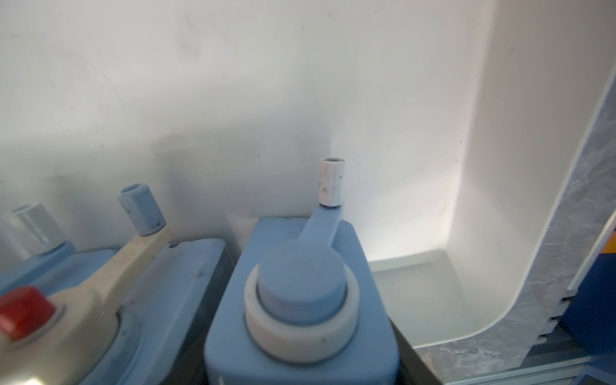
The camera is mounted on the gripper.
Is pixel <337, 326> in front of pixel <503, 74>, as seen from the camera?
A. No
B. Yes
B. Yes
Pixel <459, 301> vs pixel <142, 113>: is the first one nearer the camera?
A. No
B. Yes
A. No
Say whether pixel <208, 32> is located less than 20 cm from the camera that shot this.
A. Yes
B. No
A. Yes
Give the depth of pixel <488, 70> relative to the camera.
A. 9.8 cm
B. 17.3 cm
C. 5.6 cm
A. 9.8 cm
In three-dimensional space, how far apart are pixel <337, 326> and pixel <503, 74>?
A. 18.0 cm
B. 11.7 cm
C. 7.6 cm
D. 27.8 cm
B. 11.7 cm
